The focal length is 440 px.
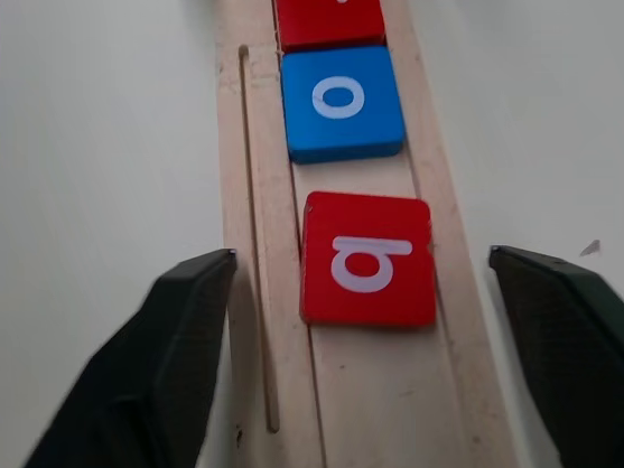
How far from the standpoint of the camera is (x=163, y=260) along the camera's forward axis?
115 millimetres

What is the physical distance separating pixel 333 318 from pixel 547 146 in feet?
0.257

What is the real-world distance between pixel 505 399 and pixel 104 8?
162 millimetres

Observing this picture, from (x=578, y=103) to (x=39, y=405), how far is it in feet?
0.537

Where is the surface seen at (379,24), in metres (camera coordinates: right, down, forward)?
(0.019, -0.059, 0.121)

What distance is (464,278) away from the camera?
0.107 m

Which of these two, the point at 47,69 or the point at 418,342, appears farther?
the point at 47,69

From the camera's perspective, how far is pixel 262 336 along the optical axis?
103 mm

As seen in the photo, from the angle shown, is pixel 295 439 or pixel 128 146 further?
pixel 128 146

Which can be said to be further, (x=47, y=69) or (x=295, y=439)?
(x=47, y=69)

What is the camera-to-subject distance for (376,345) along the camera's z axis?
104mm

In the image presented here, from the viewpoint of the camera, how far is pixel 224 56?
0.125m

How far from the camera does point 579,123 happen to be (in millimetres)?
123

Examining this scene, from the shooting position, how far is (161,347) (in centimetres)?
6.5

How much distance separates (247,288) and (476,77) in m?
0.090

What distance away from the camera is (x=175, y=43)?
0.135 meters

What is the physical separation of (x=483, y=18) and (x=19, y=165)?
0.145m

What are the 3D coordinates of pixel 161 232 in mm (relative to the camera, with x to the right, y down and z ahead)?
(-40, 0, 117)

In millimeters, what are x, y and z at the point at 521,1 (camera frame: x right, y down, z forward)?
(67, -74, 136)

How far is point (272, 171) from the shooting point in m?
0.114
